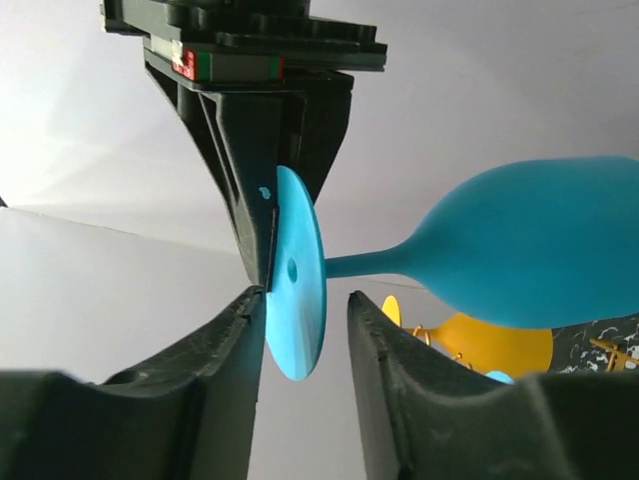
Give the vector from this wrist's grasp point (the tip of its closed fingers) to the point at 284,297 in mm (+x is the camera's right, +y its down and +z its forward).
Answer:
(-8, 2, 13)

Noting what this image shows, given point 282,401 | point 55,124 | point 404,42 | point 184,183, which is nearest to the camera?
point 404,42

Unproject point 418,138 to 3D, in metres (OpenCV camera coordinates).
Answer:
(0.135, -0.138, 0.591)

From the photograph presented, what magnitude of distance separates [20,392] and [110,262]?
81.0cm

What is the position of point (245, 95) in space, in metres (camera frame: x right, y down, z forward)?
(-0.023, -0.045, 0.136)

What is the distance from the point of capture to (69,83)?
0.498 metres

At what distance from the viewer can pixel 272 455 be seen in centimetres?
66.4

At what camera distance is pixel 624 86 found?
51.0cm

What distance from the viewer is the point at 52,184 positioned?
67.8cm

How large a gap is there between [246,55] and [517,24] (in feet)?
1.428

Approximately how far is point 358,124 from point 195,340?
0.520 meters

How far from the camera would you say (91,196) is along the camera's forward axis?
0.702 metres

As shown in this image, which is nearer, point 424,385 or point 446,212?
point 424,385

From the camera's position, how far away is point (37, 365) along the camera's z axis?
65.3cm

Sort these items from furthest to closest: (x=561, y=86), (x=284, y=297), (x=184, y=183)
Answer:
1. (x=184, y=183)
2. (x=561, y=86)
3. (x=284, y=297)

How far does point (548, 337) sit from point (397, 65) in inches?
13.50

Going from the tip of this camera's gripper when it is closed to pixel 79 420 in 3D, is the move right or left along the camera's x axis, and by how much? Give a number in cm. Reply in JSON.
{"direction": "left", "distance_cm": 1.6}

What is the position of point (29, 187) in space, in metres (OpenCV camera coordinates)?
(-0.474, -0.086, 0.691)

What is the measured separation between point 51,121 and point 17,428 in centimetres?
63.8

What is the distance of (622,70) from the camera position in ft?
1.620

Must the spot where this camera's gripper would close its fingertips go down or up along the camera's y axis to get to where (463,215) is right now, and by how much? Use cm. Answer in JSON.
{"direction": "up", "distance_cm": 2.9}

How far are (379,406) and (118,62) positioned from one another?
511mm

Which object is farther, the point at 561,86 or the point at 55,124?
the point at 55,124

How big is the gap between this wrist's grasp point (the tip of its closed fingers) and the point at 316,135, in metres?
0.057

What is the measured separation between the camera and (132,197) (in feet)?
2.279

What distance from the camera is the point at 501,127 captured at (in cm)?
56.6
